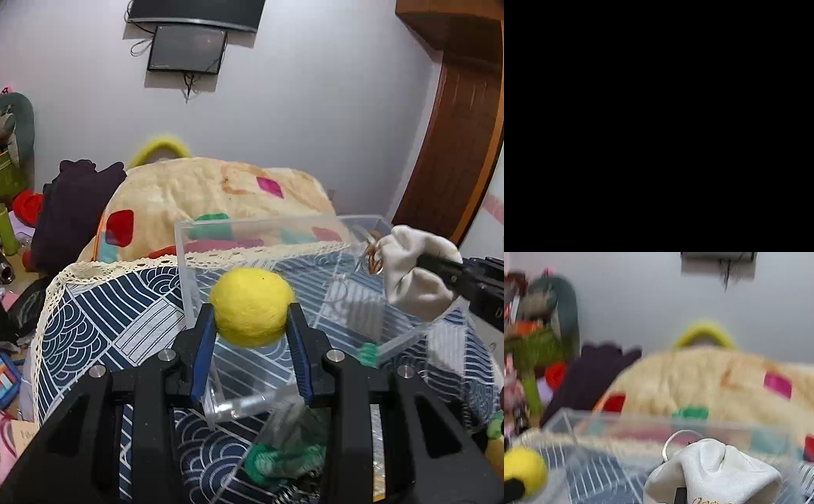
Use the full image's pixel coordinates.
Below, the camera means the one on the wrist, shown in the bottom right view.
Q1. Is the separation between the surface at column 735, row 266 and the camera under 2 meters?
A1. Yes

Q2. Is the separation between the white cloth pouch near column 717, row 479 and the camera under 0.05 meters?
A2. No

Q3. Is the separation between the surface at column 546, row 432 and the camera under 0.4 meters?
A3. Yes

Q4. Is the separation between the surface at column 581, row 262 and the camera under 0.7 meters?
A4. No

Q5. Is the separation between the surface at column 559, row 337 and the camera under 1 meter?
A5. No

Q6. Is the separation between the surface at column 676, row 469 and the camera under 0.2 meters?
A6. Yes

